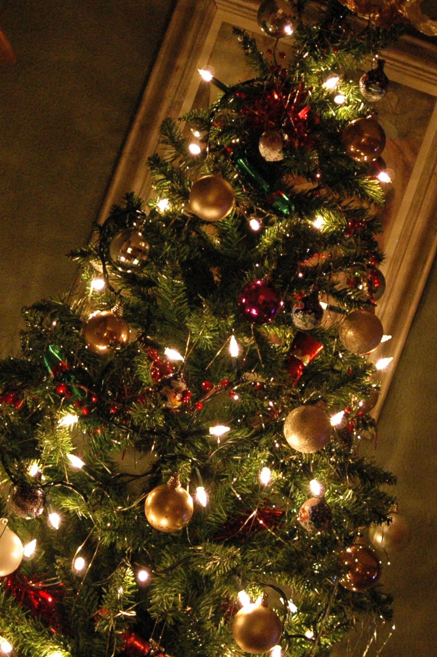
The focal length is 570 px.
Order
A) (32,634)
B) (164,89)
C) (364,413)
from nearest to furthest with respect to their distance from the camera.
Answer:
(32,634) → (364,413) → (164,89)

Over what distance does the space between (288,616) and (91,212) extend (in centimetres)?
127

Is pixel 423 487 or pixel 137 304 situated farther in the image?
pixel 423 487

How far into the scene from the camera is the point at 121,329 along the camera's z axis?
107 centimetres

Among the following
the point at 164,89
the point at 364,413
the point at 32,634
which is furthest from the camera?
the point at 164,89

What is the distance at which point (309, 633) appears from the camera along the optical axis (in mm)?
1267

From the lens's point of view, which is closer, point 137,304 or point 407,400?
point 137,304

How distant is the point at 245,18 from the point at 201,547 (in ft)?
5.12

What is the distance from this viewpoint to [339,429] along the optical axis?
1301mm

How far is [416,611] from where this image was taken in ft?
4.90

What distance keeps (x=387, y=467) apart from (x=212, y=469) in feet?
2.55

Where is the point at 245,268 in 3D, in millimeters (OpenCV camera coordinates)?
(56, -127, 1198)

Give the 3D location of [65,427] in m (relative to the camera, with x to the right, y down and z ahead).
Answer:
(-0.31, 0.20, 1.15)

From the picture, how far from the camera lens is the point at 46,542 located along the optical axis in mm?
1342

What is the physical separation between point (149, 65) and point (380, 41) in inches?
34.9

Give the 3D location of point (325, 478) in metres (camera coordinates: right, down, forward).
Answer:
(0.22, 0.31, 1.19)

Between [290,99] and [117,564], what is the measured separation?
110cm

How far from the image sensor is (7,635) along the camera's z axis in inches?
42.8

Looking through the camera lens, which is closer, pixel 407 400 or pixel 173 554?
pixel 173 554

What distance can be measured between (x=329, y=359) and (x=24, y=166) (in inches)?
44.3

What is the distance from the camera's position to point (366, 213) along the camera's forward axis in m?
1.23

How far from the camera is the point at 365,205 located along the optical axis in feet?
6.00

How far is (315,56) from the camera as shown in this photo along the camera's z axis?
1190 millimetres
